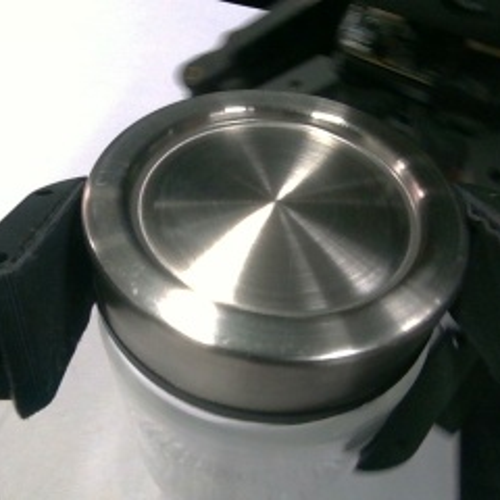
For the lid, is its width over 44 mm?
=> Yes.
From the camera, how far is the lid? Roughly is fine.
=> 84 mm.
